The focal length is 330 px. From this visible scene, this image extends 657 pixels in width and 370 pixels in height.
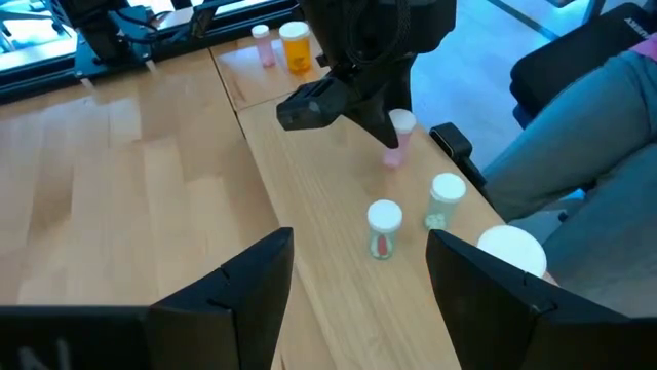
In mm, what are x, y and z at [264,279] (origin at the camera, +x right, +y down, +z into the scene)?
(-15, 21, 76)

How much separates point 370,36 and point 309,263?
198 mm

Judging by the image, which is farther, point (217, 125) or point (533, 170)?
point (533, 170)

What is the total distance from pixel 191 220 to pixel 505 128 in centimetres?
152.7

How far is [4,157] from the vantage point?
1.562ft

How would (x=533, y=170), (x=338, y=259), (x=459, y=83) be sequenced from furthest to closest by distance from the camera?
(x=459, y=83) > (x=533, y=170) > (x=338, y=259)

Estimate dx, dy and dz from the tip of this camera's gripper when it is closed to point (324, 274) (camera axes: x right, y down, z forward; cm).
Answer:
(-1.6, 5.8, 18.9)

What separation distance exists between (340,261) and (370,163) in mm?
119

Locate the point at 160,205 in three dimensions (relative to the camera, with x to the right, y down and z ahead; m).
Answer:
(-0.212, 0.021, 0.411)

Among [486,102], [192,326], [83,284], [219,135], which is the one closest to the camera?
[192,326]

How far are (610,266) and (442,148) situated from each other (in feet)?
1.56

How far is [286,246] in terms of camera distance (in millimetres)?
95

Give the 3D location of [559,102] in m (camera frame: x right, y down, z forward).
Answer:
(0.463, -0.174, 0.666)

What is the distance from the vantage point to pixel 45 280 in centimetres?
36.1

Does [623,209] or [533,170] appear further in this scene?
[533,170]

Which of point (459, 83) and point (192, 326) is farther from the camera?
point (459, 83)

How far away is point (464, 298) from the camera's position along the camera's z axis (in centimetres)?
8.1

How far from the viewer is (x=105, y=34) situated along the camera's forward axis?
1.759ft

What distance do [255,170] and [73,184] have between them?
0.807 ft

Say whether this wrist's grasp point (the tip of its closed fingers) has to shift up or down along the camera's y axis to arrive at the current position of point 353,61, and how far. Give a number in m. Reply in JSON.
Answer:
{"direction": "up", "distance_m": 0.117}

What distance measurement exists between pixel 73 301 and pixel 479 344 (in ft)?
1.36

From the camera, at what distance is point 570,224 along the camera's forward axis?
667mm

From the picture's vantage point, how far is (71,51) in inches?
24.21

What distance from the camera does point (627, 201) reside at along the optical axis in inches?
22.46

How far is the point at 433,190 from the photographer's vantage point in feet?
0.89

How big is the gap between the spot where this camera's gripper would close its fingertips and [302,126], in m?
0.15

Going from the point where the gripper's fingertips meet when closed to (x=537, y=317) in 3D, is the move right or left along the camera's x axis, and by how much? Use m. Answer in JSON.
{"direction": "right", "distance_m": 0.026}
